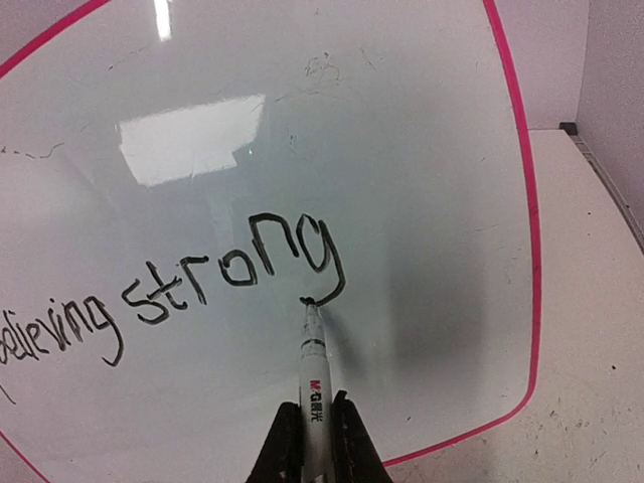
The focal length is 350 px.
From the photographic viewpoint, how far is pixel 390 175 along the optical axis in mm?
143

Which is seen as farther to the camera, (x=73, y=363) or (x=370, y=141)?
(x=73, y=363)

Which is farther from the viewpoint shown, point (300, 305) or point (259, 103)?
point (300, 305)

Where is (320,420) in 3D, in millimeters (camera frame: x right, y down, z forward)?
(2, 45, 81)

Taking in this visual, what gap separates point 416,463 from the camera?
20.5cm

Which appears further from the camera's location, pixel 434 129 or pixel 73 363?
pixel 73 363

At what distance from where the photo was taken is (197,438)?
0.18m

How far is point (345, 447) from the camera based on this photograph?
0.07 m

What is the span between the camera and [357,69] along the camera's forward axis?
0.420 ft

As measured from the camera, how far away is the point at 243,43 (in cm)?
12.2

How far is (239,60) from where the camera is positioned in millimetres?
124

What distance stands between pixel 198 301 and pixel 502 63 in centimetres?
18.0

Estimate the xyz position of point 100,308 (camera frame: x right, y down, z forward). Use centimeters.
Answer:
(-11.0, 3.3, 15.4)

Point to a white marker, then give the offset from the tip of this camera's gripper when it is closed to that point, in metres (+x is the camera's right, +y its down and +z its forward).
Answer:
(315,368), offset (-0.002, -0.012, 0.010)

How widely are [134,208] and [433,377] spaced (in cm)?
17.4

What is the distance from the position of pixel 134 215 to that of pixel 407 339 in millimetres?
144

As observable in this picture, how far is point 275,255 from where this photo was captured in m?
0.15

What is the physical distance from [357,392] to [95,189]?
0.17m
